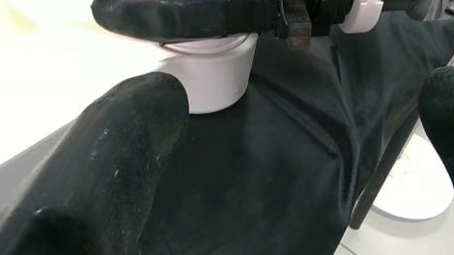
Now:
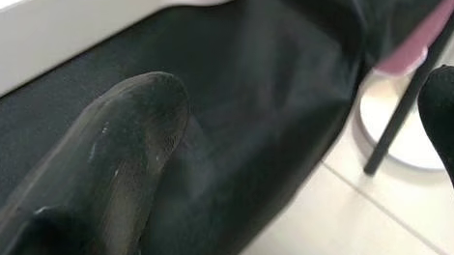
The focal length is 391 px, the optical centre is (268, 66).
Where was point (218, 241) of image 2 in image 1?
out of view
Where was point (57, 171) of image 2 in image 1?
on the gripper
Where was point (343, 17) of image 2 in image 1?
[341, 124]
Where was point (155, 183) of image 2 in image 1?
on the gripper
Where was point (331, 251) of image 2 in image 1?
out of view
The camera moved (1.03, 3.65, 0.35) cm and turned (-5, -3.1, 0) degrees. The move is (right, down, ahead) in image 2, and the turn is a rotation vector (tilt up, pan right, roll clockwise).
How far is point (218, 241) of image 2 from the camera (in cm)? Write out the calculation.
Match in image 1: out of view, so can't triangulate
Depth ≈ 12.5 cm
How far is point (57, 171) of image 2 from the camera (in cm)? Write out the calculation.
Match in image 1: it moves with the camera, so can't triangulate
Depth ≈ 5.8 cm
